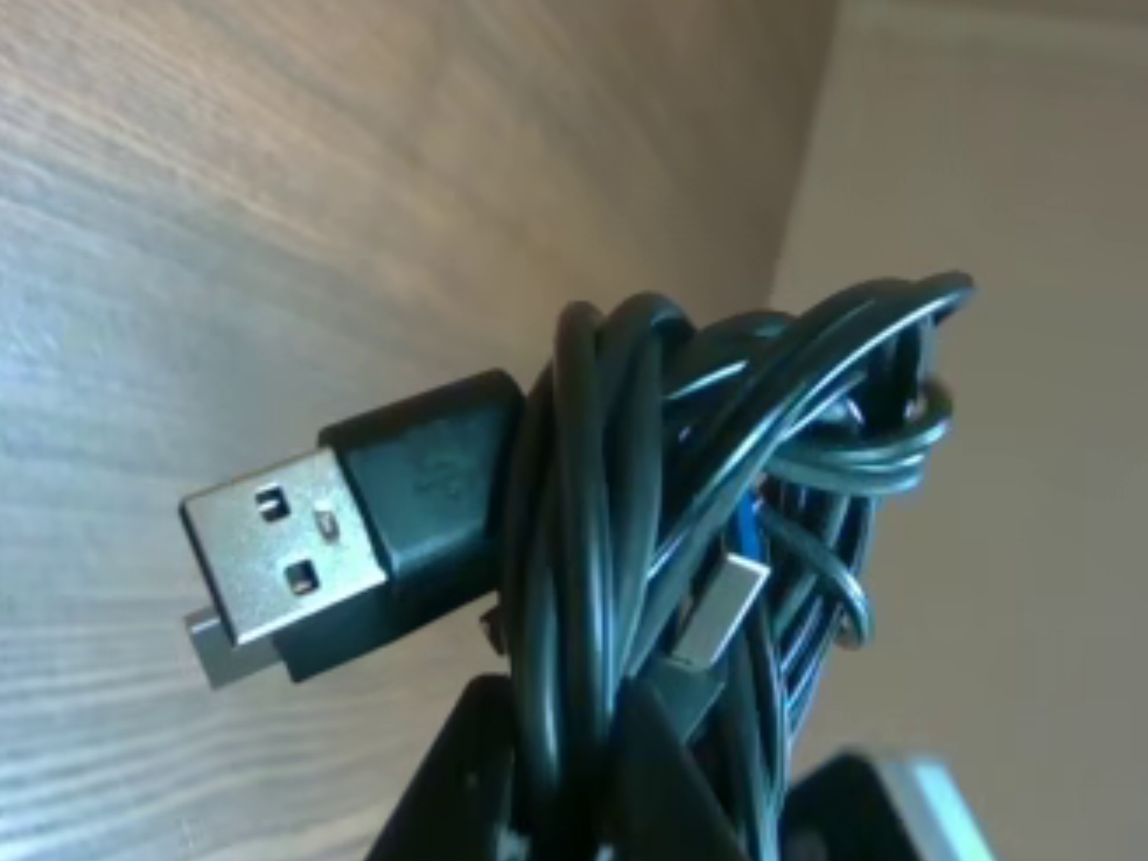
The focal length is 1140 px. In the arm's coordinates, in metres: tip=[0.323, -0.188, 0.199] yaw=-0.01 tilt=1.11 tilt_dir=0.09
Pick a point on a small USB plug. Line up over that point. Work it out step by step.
Small USB plug: at (344, 554)
Spot straight below the gripper: (272, 632)
Offset right in the picture ~ 0.010 m
Offset up in the picture ~ 0.004 m
Picture right, in the arm's axes = (cos(yaw), sin(yaw)) = (cos(-0.01), sin(-0.01)) = (1.000, -0.010)
Picture up, in the arm's axes = (-sin(yaw), cos(yaw)) = (0.010, 1.000)
Move = offset right * picture right + offset up * picture up = 0.010 * (1.000, -0.010) + 0.004 * (0.010, 1.000) = (0.010, 0.004) m
Goal = tip + move = (0.323, -0.188) + (0.010, 0.004) = (0.333, -0.184) m
Distance to move = sqrt(0.010**2 + 0.004**2) = 0.011 m
Lined up to begin with (within 0.02 m)? 0.011 < 0.02, so yes
